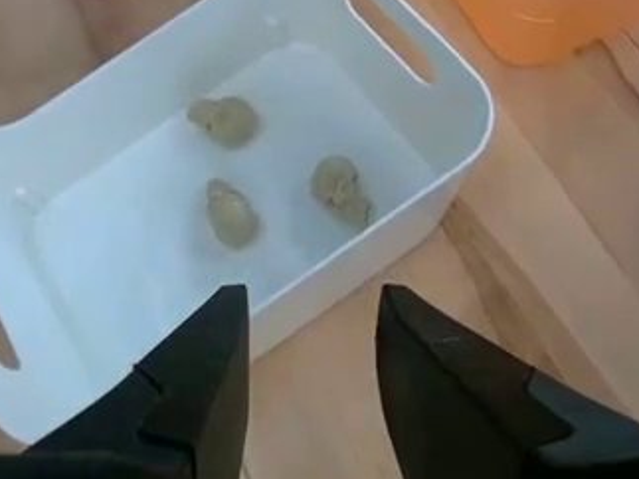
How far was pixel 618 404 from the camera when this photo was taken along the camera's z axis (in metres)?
0.258

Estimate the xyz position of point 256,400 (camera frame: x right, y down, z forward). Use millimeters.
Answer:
(-27, 67, 271)

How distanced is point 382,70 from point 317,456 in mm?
161

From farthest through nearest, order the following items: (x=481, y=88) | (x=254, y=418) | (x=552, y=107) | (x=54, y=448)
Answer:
(x=552, y=107)
(x=254, y=418)
(x=481, y=88)
(x=54, y=448)

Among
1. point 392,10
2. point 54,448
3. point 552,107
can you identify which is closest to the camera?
point 54,448

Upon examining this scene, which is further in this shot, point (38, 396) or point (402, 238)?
point (402, 238)

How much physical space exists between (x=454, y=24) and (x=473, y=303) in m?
0.140

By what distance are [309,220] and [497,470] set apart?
0.224 m

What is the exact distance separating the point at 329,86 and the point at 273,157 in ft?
0.148

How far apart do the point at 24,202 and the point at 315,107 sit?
14.6 centimetres

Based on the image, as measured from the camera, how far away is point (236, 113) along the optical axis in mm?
294

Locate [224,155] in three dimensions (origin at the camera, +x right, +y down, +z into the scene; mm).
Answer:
(-46, -40, 304)

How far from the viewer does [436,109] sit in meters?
0.254

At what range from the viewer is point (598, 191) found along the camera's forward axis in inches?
11.25

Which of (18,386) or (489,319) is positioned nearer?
(18,386)

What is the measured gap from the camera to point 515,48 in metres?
0.295

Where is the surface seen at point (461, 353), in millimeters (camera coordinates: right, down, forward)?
(17, 14, 82)

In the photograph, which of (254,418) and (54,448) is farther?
(254,418)

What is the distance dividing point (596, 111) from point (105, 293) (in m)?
0.237

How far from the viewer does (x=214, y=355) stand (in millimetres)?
79

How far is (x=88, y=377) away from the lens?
27.5cm

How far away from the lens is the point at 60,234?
0.300m

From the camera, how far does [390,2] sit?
0.236m
